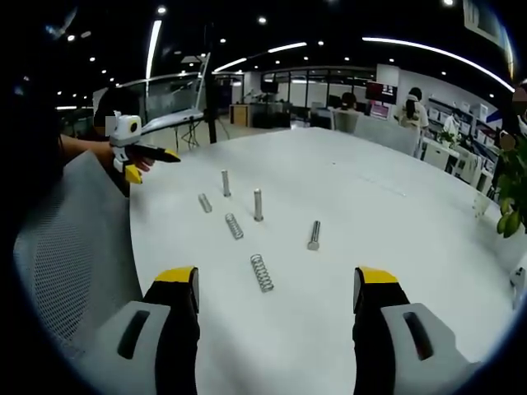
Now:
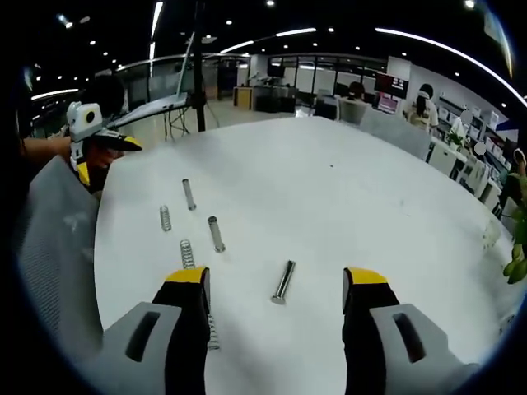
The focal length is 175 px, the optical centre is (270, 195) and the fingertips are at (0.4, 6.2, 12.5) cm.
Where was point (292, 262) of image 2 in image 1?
[318, 221]
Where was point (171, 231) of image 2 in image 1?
[212, 212]
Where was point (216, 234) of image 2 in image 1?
[259, 205]
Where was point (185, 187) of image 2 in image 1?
[224, 177]
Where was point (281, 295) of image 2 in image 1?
[315, 241]
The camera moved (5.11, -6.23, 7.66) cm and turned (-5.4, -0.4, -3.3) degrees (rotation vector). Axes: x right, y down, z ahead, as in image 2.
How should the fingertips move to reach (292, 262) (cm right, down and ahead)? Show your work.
Same point in image 1: (318, 221)
Lens distortion: small
Corrected for the turn = (318, 221) rotated by (5.4, 0.4, 3.3) degrees = (318, 207)
Shift in y = 207 − 262 = -55 px
Pixels from centre = 207 − 195 = 12 px
Depth = (focal length × move down − pixels from centre × move ahead) / shift = (175 × (-6.23) − 12 × 7.66) / (-55) = (-1090.25 − 91.92) / (-55) = -1182.17 / (-55) = 21.5 cm
Right of the camera ≈ 2.9 cm
Down from the camera ≈ 8.7 cm
From the fingertips = (right, down, depth) − fingertips = (2.9, 8.7, 21.5) − (0.4, 6.2, 12.5) = (2.5, 2.5, 9.0) cm
Between the fingers? no
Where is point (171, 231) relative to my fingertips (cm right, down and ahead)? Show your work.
Same point in image 1: (212, 212)
Lens distortion: too large to triangulate
Depth by eye ≈ 24.4 cm
Right of the camera ≈ -15.8 cm
Down from the camera ≈ 5.9 cm
From the fingertips = (right, down, depth) − fingertips = (-15.8, 5.9, 24.4) − (0.4, 6.2, 12.5) = (-16.2, -0.3, 11.9) cm
Between the fingers? no
